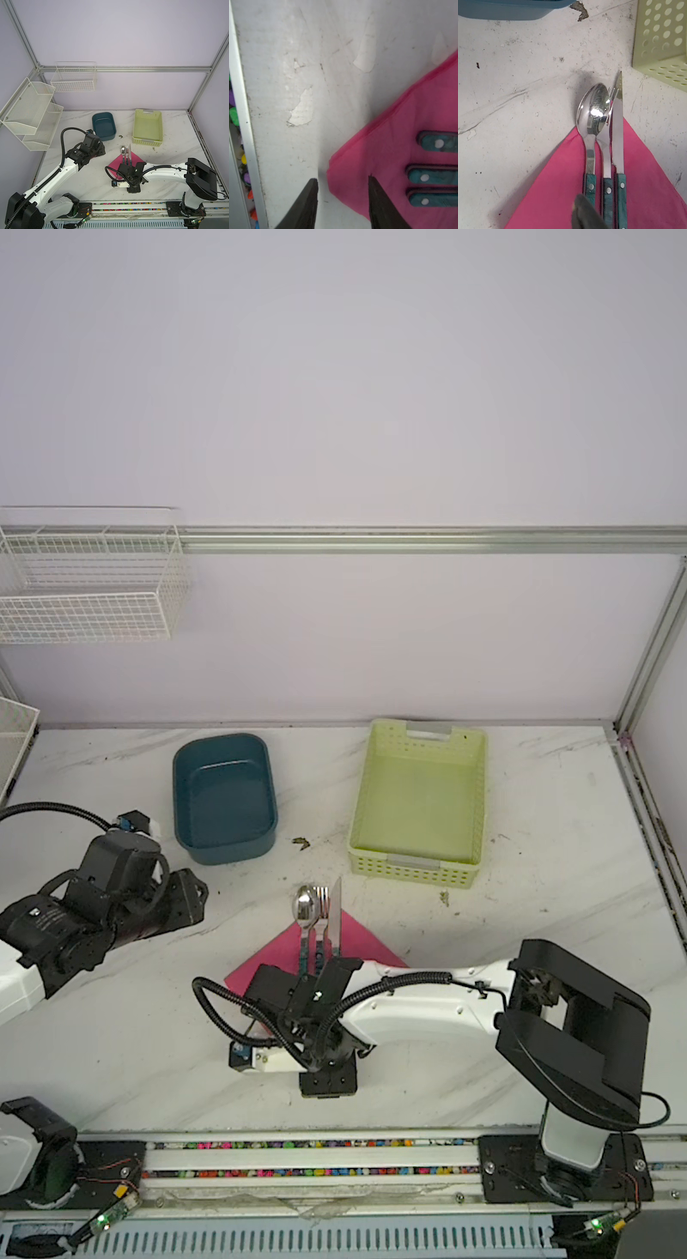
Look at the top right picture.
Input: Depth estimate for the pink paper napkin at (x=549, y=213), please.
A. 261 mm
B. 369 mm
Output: A
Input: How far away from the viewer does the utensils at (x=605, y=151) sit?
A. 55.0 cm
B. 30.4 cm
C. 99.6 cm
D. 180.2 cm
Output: B
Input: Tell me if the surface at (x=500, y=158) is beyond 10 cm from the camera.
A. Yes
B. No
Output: A
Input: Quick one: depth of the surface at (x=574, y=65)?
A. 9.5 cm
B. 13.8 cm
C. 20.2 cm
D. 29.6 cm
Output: D
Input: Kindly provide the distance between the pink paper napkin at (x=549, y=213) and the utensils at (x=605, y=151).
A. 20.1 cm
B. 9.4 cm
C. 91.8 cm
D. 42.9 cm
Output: B
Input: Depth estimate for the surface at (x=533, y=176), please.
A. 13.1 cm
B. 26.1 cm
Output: B
